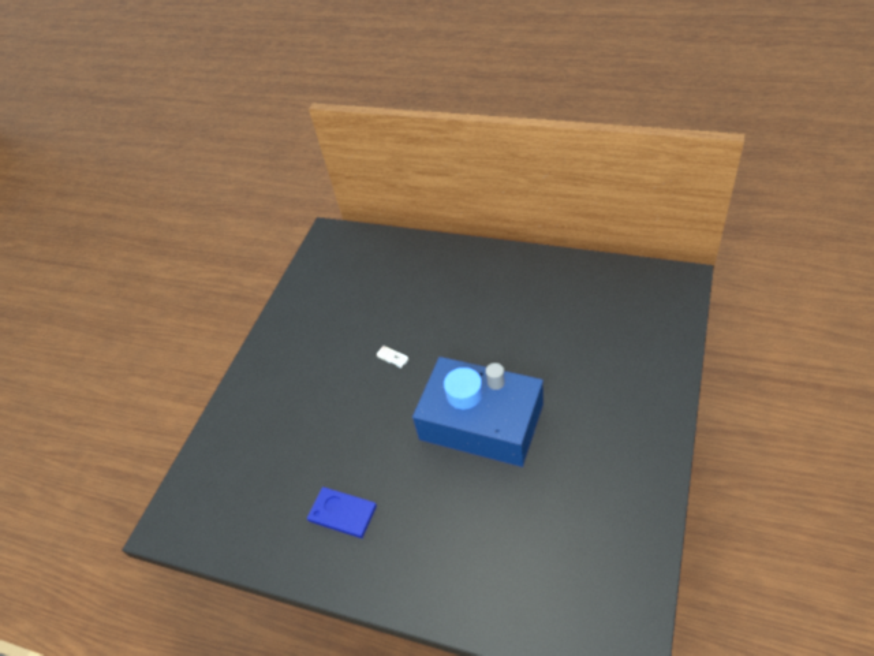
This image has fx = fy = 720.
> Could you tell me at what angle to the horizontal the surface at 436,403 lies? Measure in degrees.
0
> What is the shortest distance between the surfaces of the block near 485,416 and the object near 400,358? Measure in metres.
0.079
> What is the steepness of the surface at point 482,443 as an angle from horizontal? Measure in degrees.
90
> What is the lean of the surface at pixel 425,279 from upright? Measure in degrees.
90
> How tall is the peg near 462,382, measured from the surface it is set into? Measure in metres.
0.029
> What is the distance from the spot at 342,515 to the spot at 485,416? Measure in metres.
0.255
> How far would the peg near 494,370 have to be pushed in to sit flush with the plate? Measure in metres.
0.032
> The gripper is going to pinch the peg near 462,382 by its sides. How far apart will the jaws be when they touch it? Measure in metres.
0.054
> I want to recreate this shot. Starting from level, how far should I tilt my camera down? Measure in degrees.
50
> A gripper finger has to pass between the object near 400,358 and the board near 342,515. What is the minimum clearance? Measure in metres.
0.244
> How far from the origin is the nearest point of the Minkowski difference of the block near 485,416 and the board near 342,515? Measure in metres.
0.124
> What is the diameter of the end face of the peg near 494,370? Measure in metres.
0.026
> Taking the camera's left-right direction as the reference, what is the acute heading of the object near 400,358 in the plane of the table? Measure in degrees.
33
